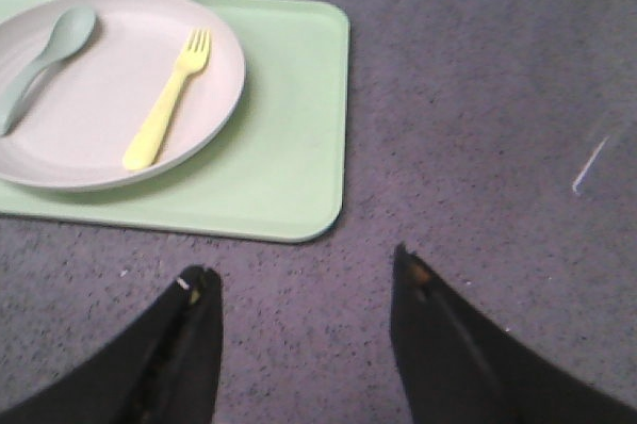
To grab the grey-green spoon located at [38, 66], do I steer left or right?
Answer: left
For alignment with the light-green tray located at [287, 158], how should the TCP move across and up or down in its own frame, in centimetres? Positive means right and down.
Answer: -0.9, 6.9
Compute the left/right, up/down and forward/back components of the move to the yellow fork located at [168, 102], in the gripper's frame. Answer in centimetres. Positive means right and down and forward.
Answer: -10.3, 3.5, 30.2
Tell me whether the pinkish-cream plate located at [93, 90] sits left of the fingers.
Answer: Yes
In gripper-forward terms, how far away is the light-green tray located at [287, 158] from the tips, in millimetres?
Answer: 269
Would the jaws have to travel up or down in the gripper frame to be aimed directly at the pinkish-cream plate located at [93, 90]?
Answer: down
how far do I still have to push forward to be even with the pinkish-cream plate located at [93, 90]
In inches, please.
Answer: 12.7
